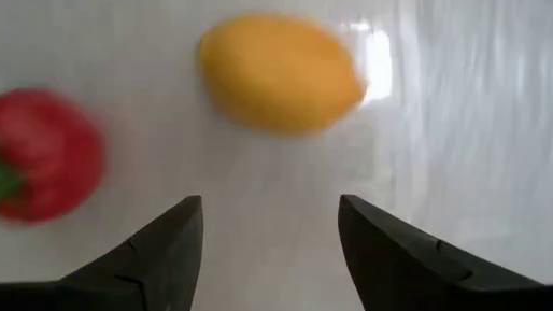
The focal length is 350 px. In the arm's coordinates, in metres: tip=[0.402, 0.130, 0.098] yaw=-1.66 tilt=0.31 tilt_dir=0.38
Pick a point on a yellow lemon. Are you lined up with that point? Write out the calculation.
Yellow lemon: at (280, 73)
Going straight down, the gripper lands at: (280, 173)
Error right in the picture ≈ -0.001 m
Error up in the picture ≈ 0.052 m
Picture right, in the arm's axes = (cos(yaw), sin(yaw)) = (cos(-1.66), sin(-1.66)) = (-0.089, -0.996)
Picture up, in the arm's axes = (-sin(yaw), cos(yaw)) = (0.996, -0.089)
Move = error right × picture right + error up × picture up = -0.001 × (-0.089, -0.996) + 0.052 × (0.996, -0.089) = (0.052, -0.004) m
Goal = tip + move = (0.402, 0.130) + (0.052, -0.004) = (0.454, 0.126) m
Length of the move = √(0.052² + (-0.004)²) = 0.052 m
Lined up (within 0.02 m)? 0.052 ≥ 0.02, so no
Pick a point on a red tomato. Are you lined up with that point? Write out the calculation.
Red tomato: at (27, 155)
Going straight down, the gripper lands at: (280, 173)
Error right in the picture ≈ -0.111 m
Error up in the picture ≈ 0.013 m
Picture right, in the arm's axes = (cos(yaw), sin(yaw)) = (cos(-1.66), sin(-1.66)) = (-0.089, -0.996)
Picture up, in the arm's axes = (-sin(yaw), cos(yaw)) = (0.996, -0.089)
Move = error right × picture right + error up × picture up = -0.111 × (-0.089, -0.996) + 0.013 × (0.996, -0.089) = (0.023, 0.109) m
Goal = tip + move = (0.402, 0.130) + (0.023, 0.109) = (0.425, 0.239) m
Length of the move = √(0.023² + 0.109²) = 0.111 m
Lined up (within 0.02 m)? 0.111 ≥ 0.02, so no
